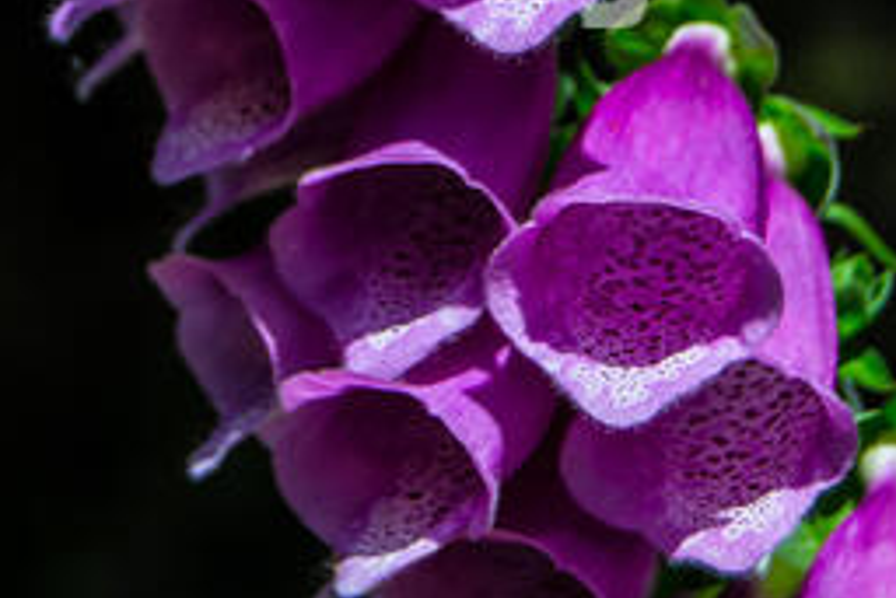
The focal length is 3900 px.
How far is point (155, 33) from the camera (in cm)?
38.5
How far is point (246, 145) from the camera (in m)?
0.374
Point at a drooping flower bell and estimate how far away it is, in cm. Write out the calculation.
Position in the image: (645, 246)
Edges: (631, 526), (715, 33)
Span in pixels = √((715 - 631)² + (526 - 33)²) = 500 px
Physical span ≈ 4.6 cm
Distance = focal length × physical span / span in pixels = 3900 × 4.6 / 500 = 35.9 cm
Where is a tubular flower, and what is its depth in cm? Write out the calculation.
Position in the image: (736, 428)
Edges: (656, 547), (827, 257)
Span in pixels = √((827 - 656)² + (547 - 257)²) = 337 px
Physical span ≈ 3.1 cm
Distance = focal length × physical span / span in pixels = 3900 × 3.1 / 337 = 35.9 cm
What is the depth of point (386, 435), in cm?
37.2
